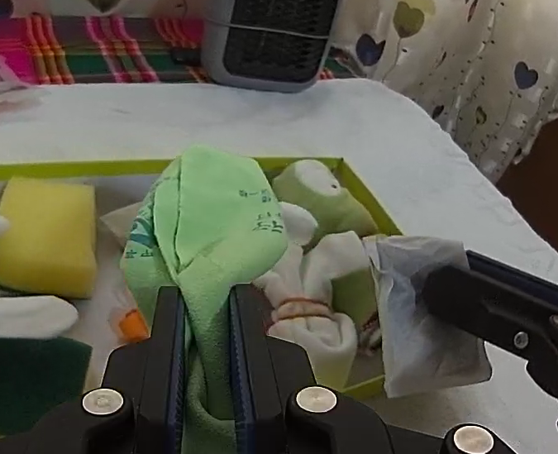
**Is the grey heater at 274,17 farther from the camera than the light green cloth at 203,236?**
yes

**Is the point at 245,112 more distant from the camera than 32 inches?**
no

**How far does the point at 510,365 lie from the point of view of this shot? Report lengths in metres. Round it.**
Roughly 0.30 metres from the viewpoint.

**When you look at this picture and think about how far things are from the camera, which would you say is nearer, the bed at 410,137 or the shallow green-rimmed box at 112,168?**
The shallow green-rimmed box is the nearer one.

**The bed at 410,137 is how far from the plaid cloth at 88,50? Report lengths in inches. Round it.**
About 12 inches apart.

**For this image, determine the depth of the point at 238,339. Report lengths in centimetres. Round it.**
About 10 centimetres from the camera.

